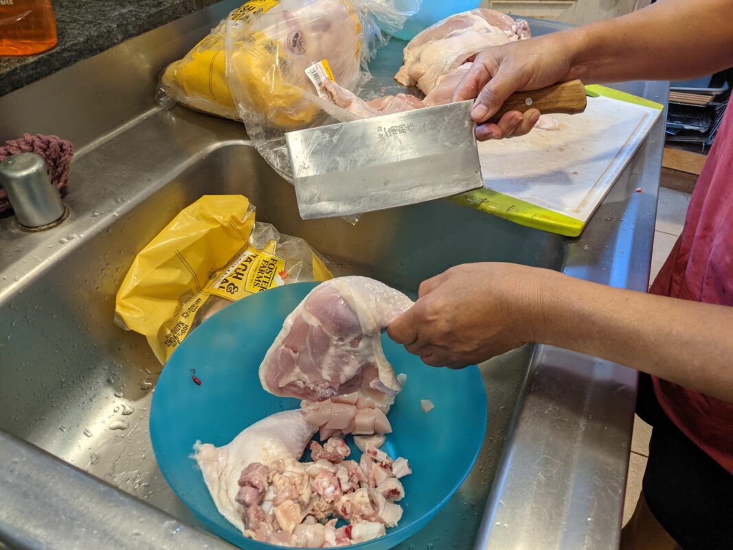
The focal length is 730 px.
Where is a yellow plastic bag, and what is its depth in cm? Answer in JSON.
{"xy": [207, 270], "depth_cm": 79.0}
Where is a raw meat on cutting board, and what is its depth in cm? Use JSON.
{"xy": [439, 64], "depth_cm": 91.0}
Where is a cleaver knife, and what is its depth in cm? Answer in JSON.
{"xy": [402, 155], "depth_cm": 72.6}
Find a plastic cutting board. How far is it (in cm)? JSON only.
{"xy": [562, 163], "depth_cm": 80.9}
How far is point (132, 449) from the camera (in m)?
0.71
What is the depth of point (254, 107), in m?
0.81
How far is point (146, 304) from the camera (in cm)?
73.2
